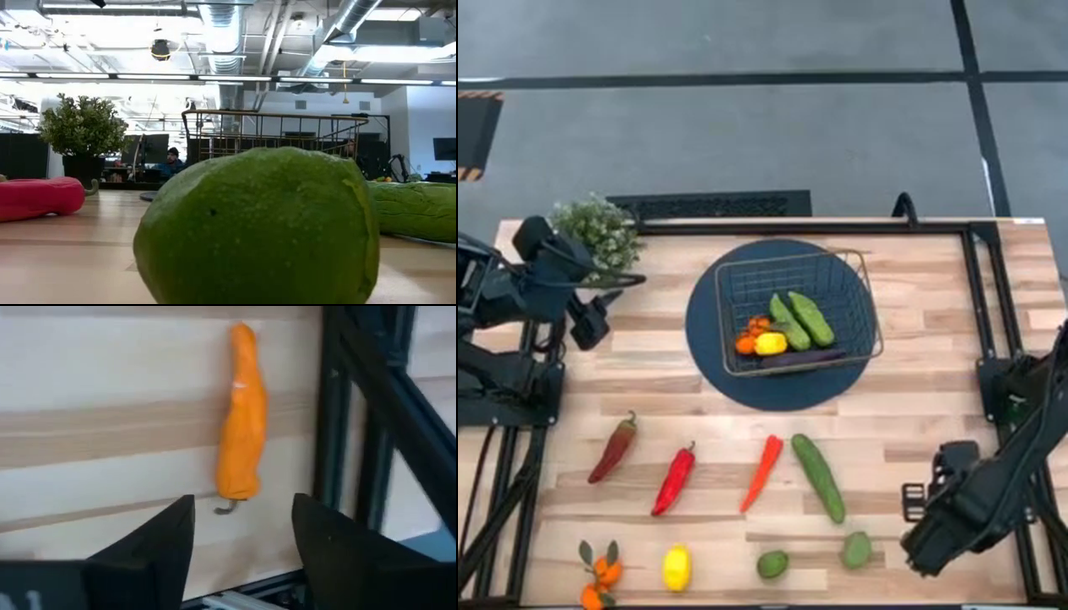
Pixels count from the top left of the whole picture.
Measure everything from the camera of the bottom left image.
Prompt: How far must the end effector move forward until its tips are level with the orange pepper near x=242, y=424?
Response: approx. 9.5 cm

